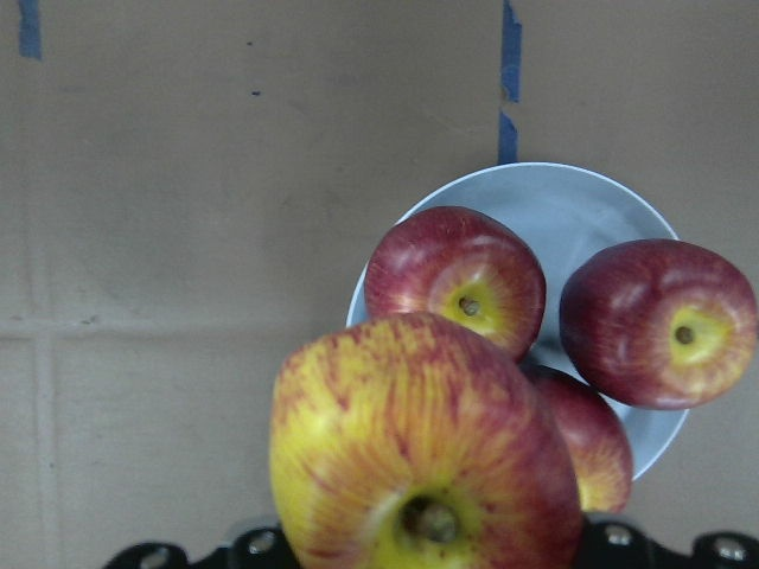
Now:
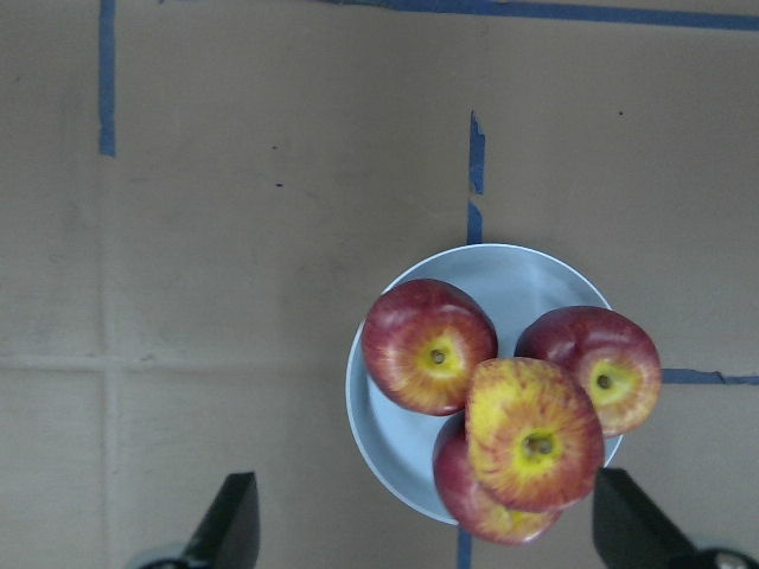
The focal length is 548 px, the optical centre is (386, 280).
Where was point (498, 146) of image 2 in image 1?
[535, 42]
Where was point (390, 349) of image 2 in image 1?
[406, 296]
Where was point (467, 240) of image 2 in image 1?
[499, 160]
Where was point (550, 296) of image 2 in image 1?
[602, 232]
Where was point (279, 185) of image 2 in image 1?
[256, 94]
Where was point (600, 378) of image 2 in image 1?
[680, 331]
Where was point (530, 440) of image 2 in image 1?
moved
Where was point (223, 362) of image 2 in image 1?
[187, 323]
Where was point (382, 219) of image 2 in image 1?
[388, 138]
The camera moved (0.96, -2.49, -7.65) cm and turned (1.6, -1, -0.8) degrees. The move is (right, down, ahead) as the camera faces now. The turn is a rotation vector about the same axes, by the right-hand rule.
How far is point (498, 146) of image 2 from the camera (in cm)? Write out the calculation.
In image 1: (535, 42)
Lens distortion: small
Corrected for the turn = (535, 42) rotated by (-1.6, 1, 0.8) degrees = (547, 61)
Disparity in y = 61 - 146 = -85 px
Pixels from centre = 61 - 280 = -219 px
Depth = (focal length × move down - pixels from centre × move ahead) / disparity = (548 × (-2.49) - (-219) × (-7.65)) / (-85) = (-1364.52 - 1675.35) / (-85) = -3039.87 / (-85) = 35.8 cm
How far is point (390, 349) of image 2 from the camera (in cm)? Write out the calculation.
In image 1: (406, 296)
Lens distortion: small
Corrected for the turn = (406, 296) rotated by (-1.6, 1, 0.8) degrees = (415, 312)
Disparity in y = 312 - 349 = -37 px
Pixels from centre = 312 - 280 = 32 px
Depth = (focal length × move down - pixels from centre × move ahead) / disparity = (548 × (-2.49) - 32 × (-7.65)) / (-37) = (-1364.52 - (-244.8)) / (-37) = -1119.72 / (-37) = 30.3 cm
